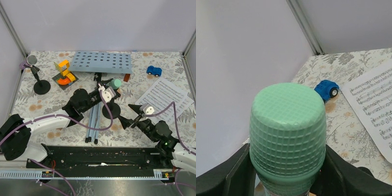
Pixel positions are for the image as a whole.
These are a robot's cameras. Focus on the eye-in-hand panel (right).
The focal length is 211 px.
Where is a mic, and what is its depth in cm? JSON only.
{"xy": [287, 129], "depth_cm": 9.0}
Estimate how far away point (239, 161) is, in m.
0.106
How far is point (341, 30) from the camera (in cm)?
72.3
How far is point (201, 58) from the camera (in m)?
0.557
